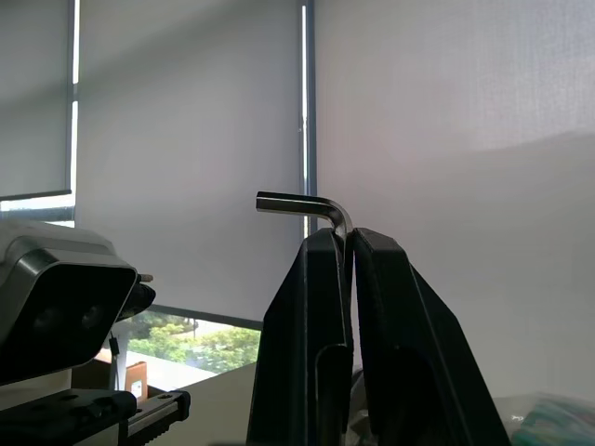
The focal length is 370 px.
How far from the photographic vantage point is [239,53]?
33.14 inches

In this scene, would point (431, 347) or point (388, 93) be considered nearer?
point (431, 347)

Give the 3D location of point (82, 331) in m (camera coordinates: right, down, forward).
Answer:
(-0.072, 0.037, 0.125)

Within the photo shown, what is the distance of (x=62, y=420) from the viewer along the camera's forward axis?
11.2cm

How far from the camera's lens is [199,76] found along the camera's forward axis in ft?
2.96

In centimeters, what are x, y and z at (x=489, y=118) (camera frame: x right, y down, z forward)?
(29.9, -15.9, 55.4)

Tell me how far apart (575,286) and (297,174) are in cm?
50.5

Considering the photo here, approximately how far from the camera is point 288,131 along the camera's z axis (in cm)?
78.4

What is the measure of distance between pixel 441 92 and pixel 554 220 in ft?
0.85

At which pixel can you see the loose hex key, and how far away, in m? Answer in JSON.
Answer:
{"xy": [302, 203], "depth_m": 0.108}

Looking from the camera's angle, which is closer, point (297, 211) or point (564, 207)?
point (297, 211)

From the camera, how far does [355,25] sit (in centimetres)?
68.8

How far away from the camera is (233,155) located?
85.9 cm

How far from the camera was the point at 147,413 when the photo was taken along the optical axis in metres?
0.15

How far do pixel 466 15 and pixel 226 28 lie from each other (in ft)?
1.75

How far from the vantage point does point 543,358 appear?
1.690 ft

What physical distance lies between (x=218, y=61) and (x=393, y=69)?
0.44 metres

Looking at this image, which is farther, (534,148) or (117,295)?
(534,148)
